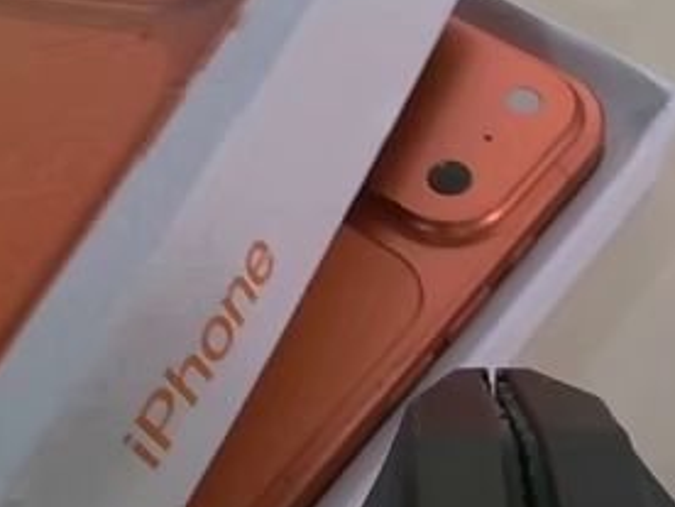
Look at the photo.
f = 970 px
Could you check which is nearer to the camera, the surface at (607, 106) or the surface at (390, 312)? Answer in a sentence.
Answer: The surface at (390, 312) is nearer.
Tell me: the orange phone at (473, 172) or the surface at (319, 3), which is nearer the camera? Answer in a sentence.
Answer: That's the surface at (319, 3).
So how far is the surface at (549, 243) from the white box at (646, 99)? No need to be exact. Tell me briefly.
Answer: Around 0.03m.
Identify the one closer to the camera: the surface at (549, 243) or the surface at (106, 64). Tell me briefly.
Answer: The surface at (106, 64).
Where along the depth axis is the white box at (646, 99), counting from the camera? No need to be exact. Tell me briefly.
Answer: Looks like 0.16m.
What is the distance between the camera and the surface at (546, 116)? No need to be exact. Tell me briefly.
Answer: 0.15m from the camera.
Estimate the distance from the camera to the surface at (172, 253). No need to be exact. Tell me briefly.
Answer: Depth: 0.11m.
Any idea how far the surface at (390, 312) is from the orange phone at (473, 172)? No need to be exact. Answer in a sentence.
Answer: They're about 0.03m apart.
